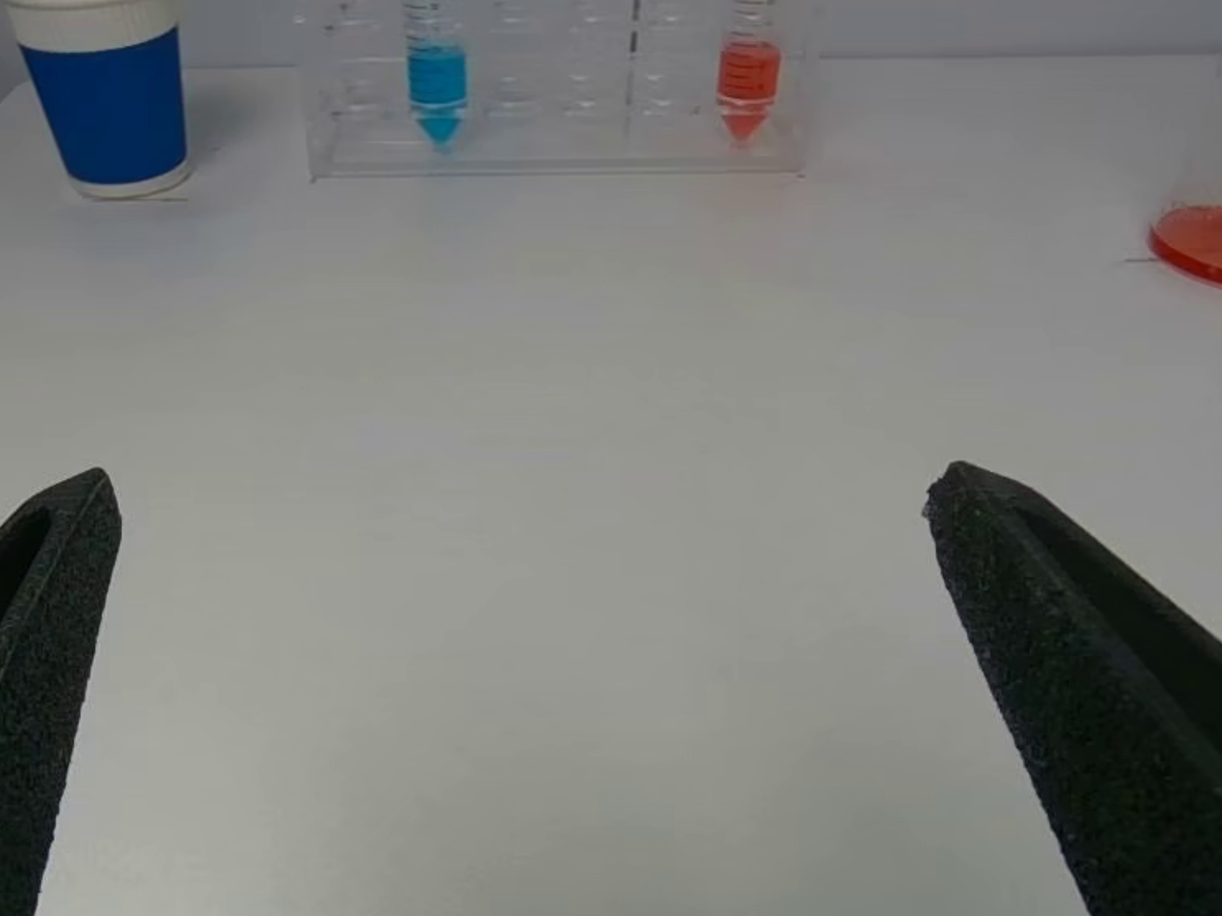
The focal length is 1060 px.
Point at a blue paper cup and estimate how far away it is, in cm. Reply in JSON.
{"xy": [94, 0], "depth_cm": 44.7}
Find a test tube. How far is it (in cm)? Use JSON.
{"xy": [438, 71], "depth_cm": 49.9}
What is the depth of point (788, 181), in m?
0.509
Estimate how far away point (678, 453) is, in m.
0.350
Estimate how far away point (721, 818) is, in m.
0.246
